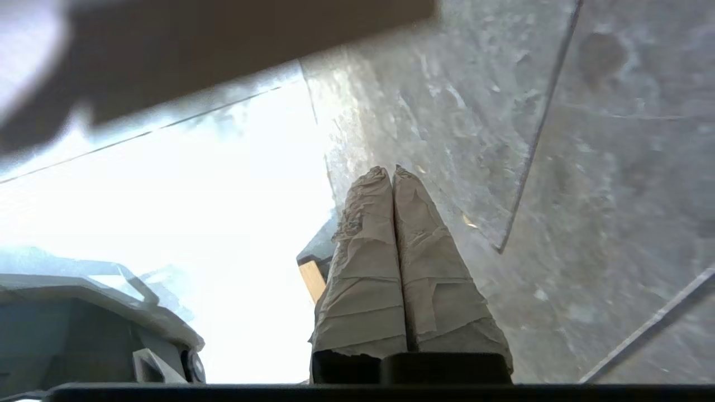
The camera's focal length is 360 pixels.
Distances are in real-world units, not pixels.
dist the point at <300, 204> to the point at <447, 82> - 59.0 cm
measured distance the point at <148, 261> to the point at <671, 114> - 78.5 cm
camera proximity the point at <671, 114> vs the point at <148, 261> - the point at <671, 114>
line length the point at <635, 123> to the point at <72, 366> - 74.2 cm
